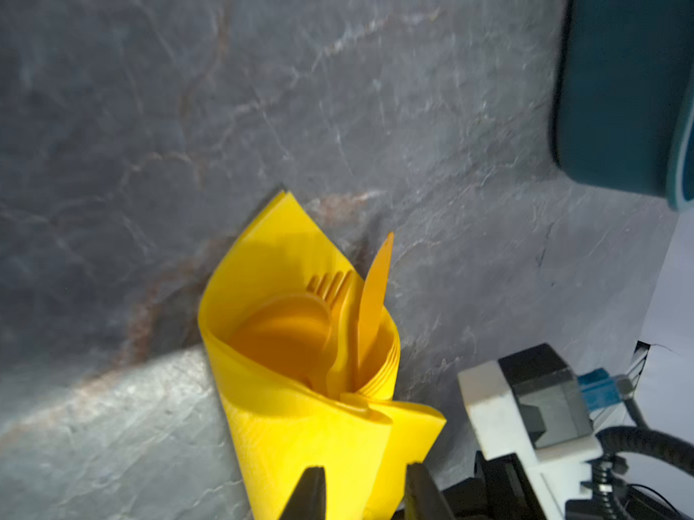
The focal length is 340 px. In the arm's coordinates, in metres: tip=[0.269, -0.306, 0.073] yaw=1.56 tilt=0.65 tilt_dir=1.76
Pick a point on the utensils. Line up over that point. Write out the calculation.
Utensils: at (341, 321)
Spot straight below the gripper: (308, 431)
Offset right in the picture ~ 0.030 m
Offset up in the picture ~ 0.022 m
Picture right, in the arm's axes = (cos(yaw), sin(yaw)) = (cos(1.56), sin(1.56)) = (0.011, 1.000)
Picture up, in the arm's axes = (-sin(yaw), cos(yaw)) = (-1.000, 0.011)
Move = offset right * picture right + offset up * picture up = 0.030 * (0.011, 1.000) + 0.022 * (-1.000, 0.011) = (-0.022, 0.030) m
Goal = tip + move = (0.269, -0.306) + (-0.022, 0.030) = (0.247, -0.276) m
Length of the move = sqrt((-0.022)**2 + 0.030**2) = 0.037 m
Lined up already (within 0.02 m)? 0.037 >= 0.02, so no
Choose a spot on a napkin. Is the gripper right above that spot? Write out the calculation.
Napkin: at (305, 445)
Spot straight below the gripper: (308, 431)
Offset right in the picture ~ -0.001 m
Offset up in the picture ~ -0.007 m
Picture right, in the arm's axes = (cos(yaw), sin(yaw)) = (cos(1.56), sin(1.56)) = (0.011, 1.000)
Picture up, in the arm's axes = (-sin(yaw), cos(yaw)) = (-1.000, 0.011)
Move = offset right * picture right + offset up * picture up = -0.001 * (0.011, 1.000) + (-0.007) * (-1.000, 0.011) = (0.007, -0.001) m
Goal = tip + move = (0.269, -0.306) + (0.007, -0.001) = (0.276, -0.307) m
Length of the move = sqrt(0.007**2 + (-0.001)**2) = 0.007 m
Lined up (within 0.02 m)? 0.007 < 0.02, so yes
